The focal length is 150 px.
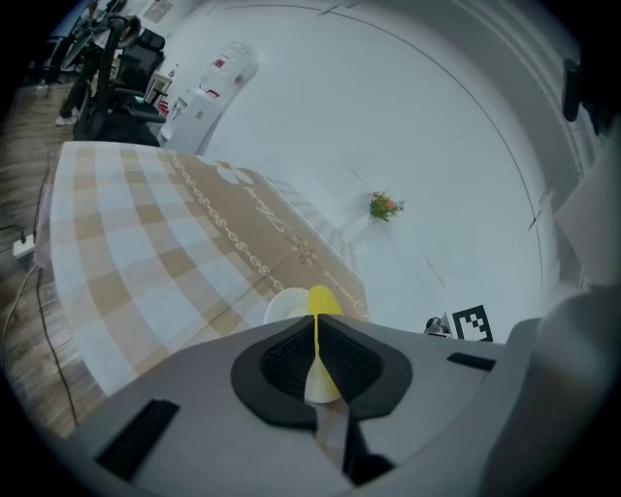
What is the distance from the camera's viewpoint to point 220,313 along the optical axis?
124 mm

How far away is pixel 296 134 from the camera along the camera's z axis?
2.586 feet

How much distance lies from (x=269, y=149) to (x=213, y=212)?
0.862 metres

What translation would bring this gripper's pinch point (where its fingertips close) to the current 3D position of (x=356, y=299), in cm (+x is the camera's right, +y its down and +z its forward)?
(11.6, 10.5, 27.6)

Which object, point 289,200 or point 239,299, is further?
point 289,200

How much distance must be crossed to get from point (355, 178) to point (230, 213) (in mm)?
726

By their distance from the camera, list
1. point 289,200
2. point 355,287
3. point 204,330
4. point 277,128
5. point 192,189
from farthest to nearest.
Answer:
1. point 277,128
2. point 289,200
3. point 355,287
4. point 192,189
5. point 204,330

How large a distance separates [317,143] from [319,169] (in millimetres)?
164

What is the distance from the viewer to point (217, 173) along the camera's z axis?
29.5cm

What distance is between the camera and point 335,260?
481mm

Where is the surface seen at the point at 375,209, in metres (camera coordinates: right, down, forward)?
(0.331, -0.176, 0.716)

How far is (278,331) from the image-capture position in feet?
0.265

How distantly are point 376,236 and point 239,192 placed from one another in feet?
2.426

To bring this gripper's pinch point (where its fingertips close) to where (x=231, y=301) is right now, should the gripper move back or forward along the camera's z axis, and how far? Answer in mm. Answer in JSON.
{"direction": "forward", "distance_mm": 32}

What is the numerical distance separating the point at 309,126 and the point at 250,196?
73.6cm

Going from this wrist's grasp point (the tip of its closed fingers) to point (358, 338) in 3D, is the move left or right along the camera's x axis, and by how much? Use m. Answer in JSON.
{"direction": "right", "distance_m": 0.017}

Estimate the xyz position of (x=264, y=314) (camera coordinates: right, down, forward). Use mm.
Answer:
(-57, 87, 161)

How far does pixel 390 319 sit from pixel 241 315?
1.083 metres

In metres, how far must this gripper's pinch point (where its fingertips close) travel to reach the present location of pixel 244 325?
0.089

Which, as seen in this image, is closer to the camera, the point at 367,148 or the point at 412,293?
the point at 367,148

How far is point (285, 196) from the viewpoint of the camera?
578mm

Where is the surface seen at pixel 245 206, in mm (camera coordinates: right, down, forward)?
(-144, -80, 297)

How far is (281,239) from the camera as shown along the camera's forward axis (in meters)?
0.317

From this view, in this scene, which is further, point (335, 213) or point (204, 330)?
point (335, 213)

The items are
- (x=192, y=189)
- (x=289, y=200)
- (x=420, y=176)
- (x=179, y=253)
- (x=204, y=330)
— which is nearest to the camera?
(x=204, y=330)

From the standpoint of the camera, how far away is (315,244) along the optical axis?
1.486ft

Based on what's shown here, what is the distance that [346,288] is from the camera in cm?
38.9
